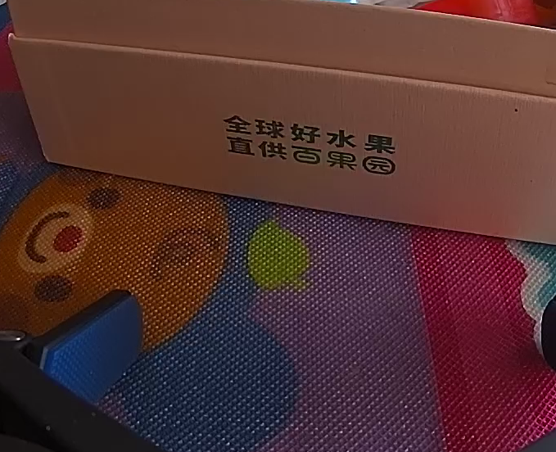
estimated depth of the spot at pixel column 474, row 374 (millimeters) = 144
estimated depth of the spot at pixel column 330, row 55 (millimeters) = 148
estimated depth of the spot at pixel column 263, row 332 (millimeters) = 159
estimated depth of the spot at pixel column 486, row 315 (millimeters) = 157
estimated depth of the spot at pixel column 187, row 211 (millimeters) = 193
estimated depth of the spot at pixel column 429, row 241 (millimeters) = 177
